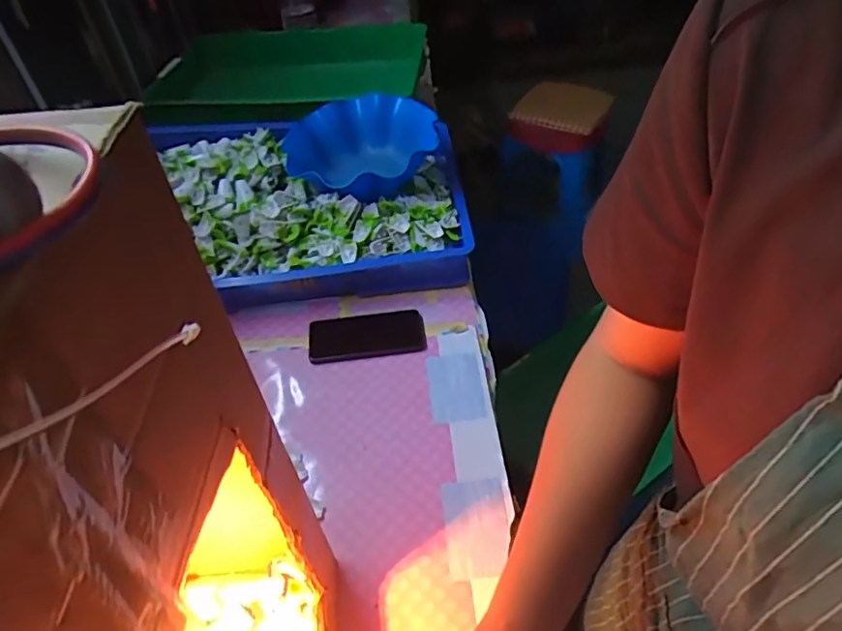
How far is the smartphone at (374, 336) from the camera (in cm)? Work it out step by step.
Edges: (308, 345), (425, 330)
Actual size across the line of sight ≈ 17.0 cm
Size in pixels = √((425 − 308)² + (345 − 330)²) = 118 px
Focal length ≈ 560 px
Depth = focal length × actual size ÷ size in pixels = 560 × 17.0 ÷ 118 = 80.7 cm
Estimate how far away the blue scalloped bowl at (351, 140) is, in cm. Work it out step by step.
Edges: (286, 167), (439, 135)
Actual size across the line of sight ≈ 25.0 cm
Size in pixels = √((439 − 286)² + (167 − 135)²) = 156 px
Depth = focal length × actual size ÷ size in pixels = 560 × 25.0 ÷ 156 = 89.7 cm
